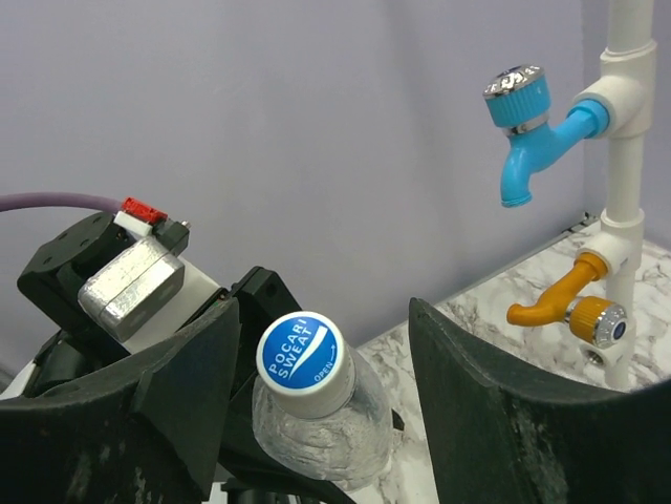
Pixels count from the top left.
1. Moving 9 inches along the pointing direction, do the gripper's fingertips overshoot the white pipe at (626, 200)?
yes
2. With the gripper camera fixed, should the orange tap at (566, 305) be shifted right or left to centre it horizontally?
left
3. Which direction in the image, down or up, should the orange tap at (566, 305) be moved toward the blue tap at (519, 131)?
up
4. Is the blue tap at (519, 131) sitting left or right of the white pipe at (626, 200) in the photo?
left
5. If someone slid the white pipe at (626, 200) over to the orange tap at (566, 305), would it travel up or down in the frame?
down
